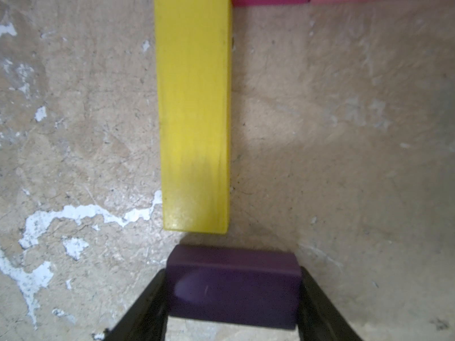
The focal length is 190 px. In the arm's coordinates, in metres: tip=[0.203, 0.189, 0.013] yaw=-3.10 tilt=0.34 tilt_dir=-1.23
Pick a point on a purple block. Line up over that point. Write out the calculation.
Purple block: pixel (233, 283)
Going straight down, the gripper lands at: (230, 279)
Gap right in the picture ≈ 0.002 m
Gap up in the picture ≈ 0.006 m (as if seen from straight overhead; perspective puts the point's pixel below the landing spot)
Picture right, in the arm's axes = (cos(yaw), sin(yaw)) = (cos(-3.10), sin(-3.10)) = (-0.999, -0.042)
Picture up, in the arm's axes = (-sin(yaw), cos(yaw)) = (0.042, -0.999)
Move = gap right × picture right + gap up × picture up = 0.002 × (-0.999, -0.042) + 0.006 × (0.042, -0.999) = (-0.002, -0.006) m
Target = tip + move = (0.203, 0.189) + (-0.002, -0.006) = (0.201, 0.183) m
Length of the move = √((-0.002)² + (-0.006)²) = 0.006 m
Lined up already (within 0.02 m)? 0.006 < 0.02, so yes
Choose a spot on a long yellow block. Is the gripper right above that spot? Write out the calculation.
Long yellow block: pixel (194, 118)
Going straight down, the gripper lands at: (230, 279)
Gap right in the picture ≈ -0.014 m
Gap up in the picture ≈ 0.072 m
Picture right, in the arm's axes = (cos(yaw), sin(yaw)) = (cos(-3.10), sin(-3.10)) = (-0.999, -0.042)
Picture up, in the arm's axes = (-sin(yaw), cos(yaw)) = (0.042, -0.999)
Move = gap right × picture right + gap up × picture up = -0.014 × (-0.999, -0.042) + 0.072 × (0.042, -0.999) = (0.017, -0.071) m
Target = tip + move = (0.203, 0.189) + (0.017, -0.071) = (0.220, 0.118) m
Length of the move = √(0.017² + (-0.071)²) = 0.073 m
Lined up (within 0.02 m)? 0.073 ≥ 0.02, so no
